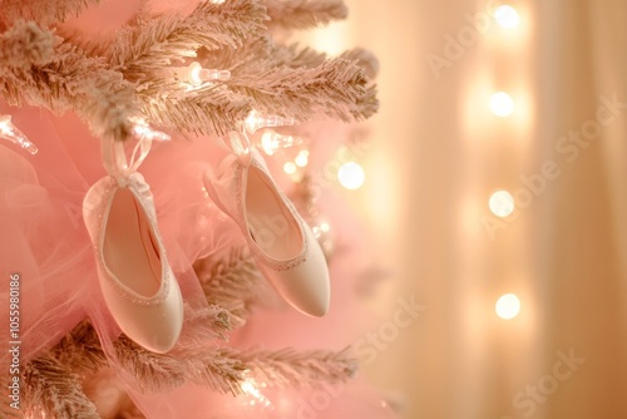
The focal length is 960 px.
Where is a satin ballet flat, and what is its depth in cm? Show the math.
Location: (133, 254)
Edges: (108, 146), (156, 351)
Apparent size = √((156 - 108)² + (351 - 146)²) = 211 px
Physical size ≈ 10.5 cm
Depth = focal length · physical size / apparent size = 960 · 10.5 / 211 = 47.8 cm
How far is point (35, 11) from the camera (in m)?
0.444
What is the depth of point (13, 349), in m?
0.461
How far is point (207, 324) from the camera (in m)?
0.490
